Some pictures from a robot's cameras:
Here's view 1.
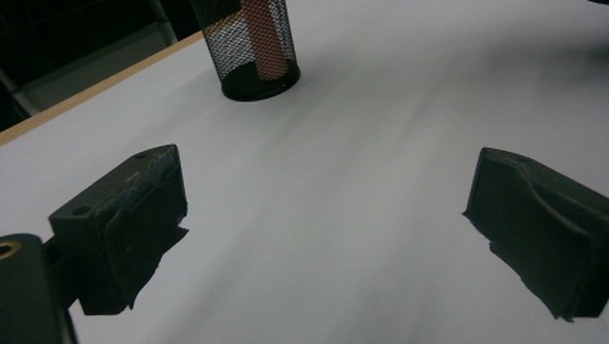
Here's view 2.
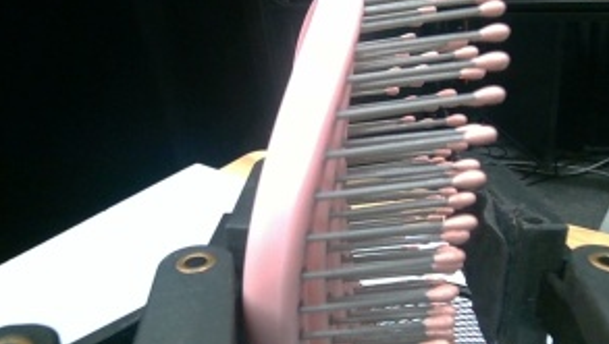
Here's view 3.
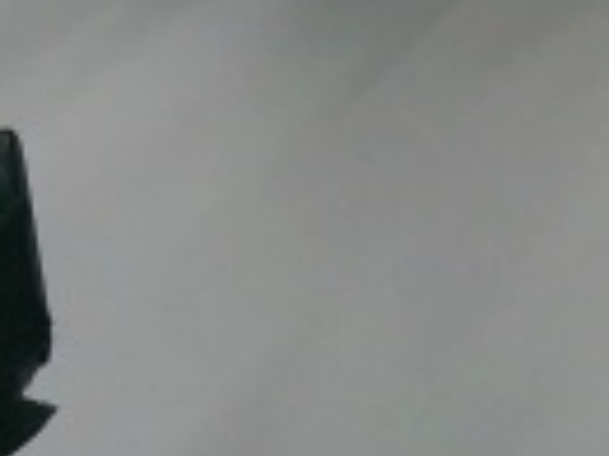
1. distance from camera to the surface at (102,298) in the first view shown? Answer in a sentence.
The distance from the camera to the surface at (102,298) in the first view shown comes out to 6.8 centimeters.
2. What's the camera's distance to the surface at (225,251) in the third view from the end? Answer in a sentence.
The surface at (225,251) in the third view from the end appears at a camera distance of 17.7 centimeters.
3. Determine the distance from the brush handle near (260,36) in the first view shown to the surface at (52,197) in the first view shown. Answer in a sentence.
The vector from the brush handle near (260,36) in the first view shown to the surface at (52,197) in the first view shown has a length of 21.2 centimeters.
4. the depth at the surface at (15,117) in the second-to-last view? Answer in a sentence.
The camera is separated from the surface at (15,117) in the second-to-last view by 102.3 centimeters.
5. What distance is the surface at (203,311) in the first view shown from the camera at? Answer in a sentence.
The depth of the surface at (203,311) in the first view shown is 15.3 centimeters.
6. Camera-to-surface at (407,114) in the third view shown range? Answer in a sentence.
Measured from the camera, the surface at (407,114) in the third view shown is 23.9 centimeters away.
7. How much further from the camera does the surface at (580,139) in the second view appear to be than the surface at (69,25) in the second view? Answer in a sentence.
Measured from the camera, the surface at (580,139) in the second view sits behind the surface at (69,25) in the second view by 68.5 centimeters.
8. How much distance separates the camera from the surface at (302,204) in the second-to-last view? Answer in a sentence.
The surface at (302,204) in the second-to-last view sits 6.7 centimeters from the camera.
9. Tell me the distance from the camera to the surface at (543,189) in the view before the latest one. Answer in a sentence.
In camera coordinates, the surface at (543,189) in the view before the latest one has a depth of 163.5 centimeters.
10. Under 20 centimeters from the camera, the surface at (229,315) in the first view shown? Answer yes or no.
yes
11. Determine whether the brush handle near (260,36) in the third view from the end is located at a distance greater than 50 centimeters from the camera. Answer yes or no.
no
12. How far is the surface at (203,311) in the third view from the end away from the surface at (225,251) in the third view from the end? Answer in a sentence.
The direct distance between the surface at (203,311) in the third view from the end and the surface at (225,251) in the third view from the end works out to 3.4 centimeters.
